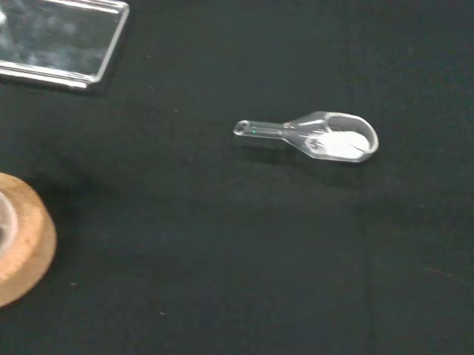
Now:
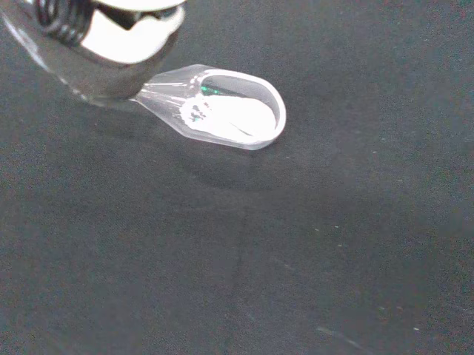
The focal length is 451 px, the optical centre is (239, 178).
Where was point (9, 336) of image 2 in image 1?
[232, 286]
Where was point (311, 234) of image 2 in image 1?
[409, 213]
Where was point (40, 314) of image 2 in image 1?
[247, 272]
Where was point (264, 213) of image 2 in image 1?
[374, 202]
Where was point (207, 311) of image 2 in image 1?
[352, 265]
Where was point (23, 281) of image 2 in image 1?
[232, 252]
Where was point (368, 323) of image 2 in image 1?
[461, 266]
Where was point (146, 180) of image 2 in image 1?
[292, 187]
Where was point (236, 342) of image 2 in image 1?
[376, 283]
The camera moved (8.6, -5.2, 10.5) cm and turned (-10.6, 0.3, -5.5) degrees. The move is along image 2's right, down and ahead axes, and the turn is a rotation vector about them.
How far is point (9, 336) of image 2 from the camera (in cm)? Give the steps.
Same point in image 1: (232, 286)
Lens distortion: small
Corrected for the turn = (232, 286) rotated by (10.6, -0.3, 5.5) degrees = (224, 199)
Parallax in x = 224 - 9 = 215 px
Pixels from centre = 224 - 239 = -15 px
Depth = (focal length * move right - pixels from centre * move ahead) / parallax = (451 * 8.6 - (-15) * 10.5) / 215 = (3878.6 - (-157.5)) / 215 = 4036.1 / 215 = 18.8 cm
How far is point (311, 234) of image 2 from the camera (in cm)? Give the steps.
Same point in image 1: (409, 213)
Lens distortion: small
Corrected for the turn = (409, 213) rotated by (10.6, -0.3, 5.5) degrees = (406, 145)
Parallax in x = 406 - 311 = 95 px
Pixels from centre = 406 - 239 = 167 px
Depth = (focal length * move right - pixels from centre * move ahead) / parallax = (451 * 8.6 - 167 * 10.5) / 95 = (3878.6 - 1753.5) / 95 = 2125.1 / 95 = 22.4 cm
